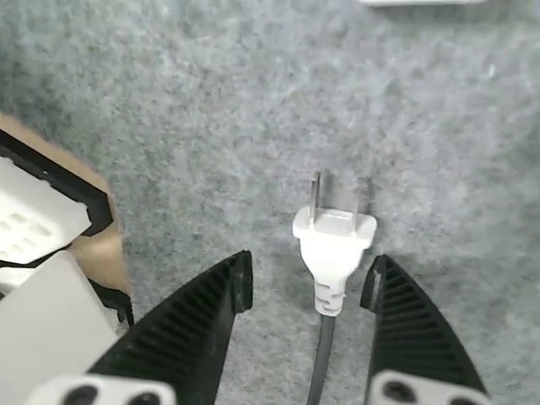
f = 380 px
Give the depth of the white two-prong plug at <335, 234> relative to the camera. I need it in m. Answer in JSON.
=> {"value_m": 0.117}
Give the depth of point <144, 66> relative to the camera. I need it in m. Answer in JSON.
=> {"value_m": 0.114}
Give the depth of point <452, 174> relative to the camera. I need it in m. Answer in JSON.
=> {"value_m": 0.109}
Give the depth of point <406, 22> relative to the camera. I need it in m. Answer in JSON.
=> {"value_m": 0.093}
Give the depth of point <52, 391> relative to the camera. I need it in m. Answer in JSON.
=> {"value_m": 0.071}
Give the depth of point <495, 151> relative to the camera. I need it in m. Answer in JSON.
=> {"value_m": 0.103}
